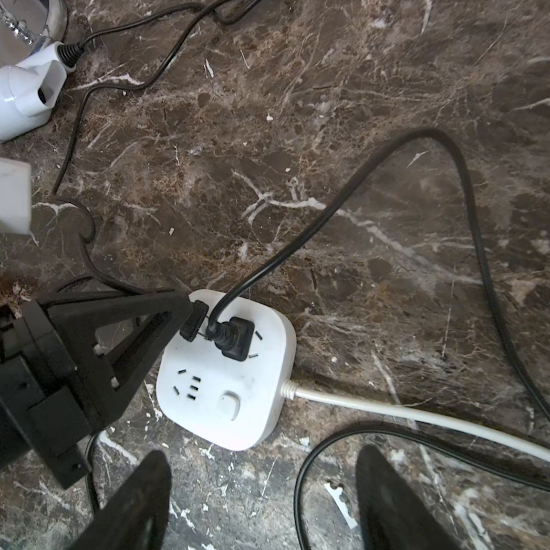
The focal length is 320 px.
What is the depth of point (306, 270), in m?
0.257
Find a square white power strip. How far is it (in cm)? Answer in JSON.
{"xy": [224, 397], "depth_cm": 22.6}
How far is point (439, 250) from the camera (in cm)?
22.3
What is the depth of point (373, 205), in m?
0.247
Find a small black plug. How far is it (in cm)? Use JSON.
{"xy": [189, 327], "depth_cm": 22.2}
